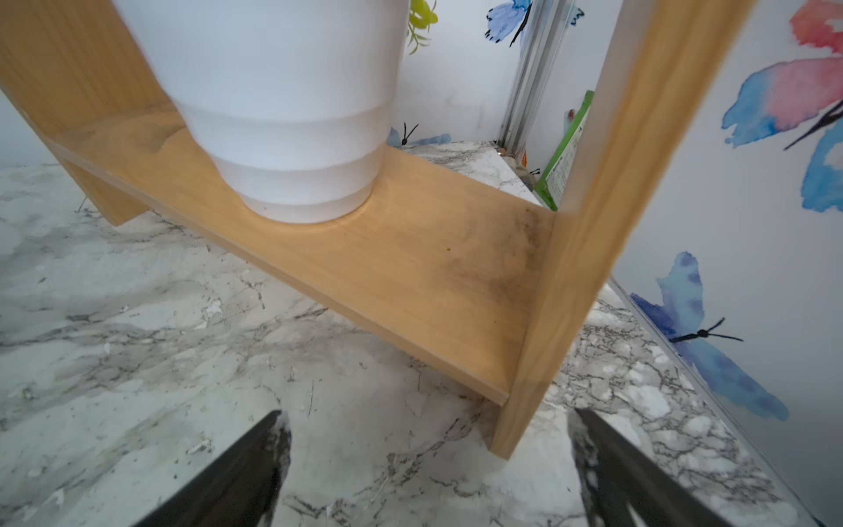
From the fingertips, how would one move along the gripper's axes to arrive at the white flowerpot at column 283, row 113 in millimetres?
Answer:
I'd say 59 mm to the left, 84 mm up and 72 mm forward.
